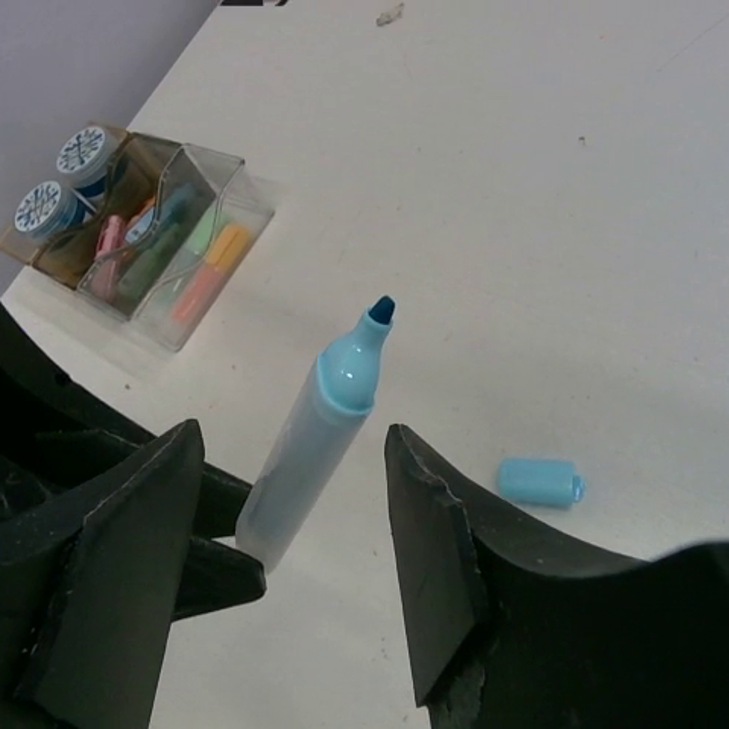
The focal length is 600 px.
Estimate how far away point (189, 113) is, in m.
0.655
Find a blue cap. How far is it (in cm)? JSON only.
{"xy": [524, 479], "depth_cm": 33.0}
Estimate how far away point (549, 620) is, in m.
0.052
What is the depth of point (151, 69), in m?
0.740
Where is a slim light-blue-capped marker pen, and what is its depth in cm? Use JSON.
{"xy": [336, 401], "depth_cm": 13.7}
